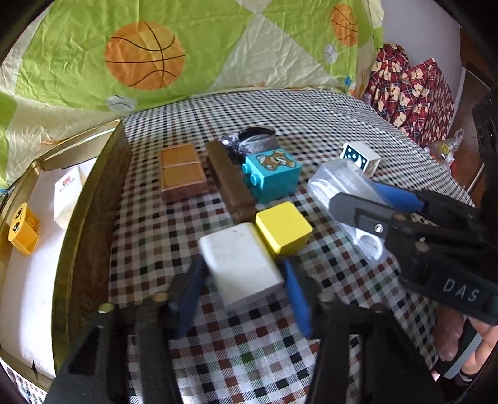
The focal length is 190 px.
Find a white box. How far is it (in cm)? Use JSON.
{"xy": [244, 271], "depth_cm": 10.3}
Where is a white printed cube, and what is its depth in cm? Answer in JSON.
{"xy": [357, 152], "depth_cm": 18.1}
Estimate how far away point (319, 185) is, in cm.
12.2
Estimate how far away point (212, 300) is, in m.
0.110
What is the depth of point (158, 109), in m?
0.330
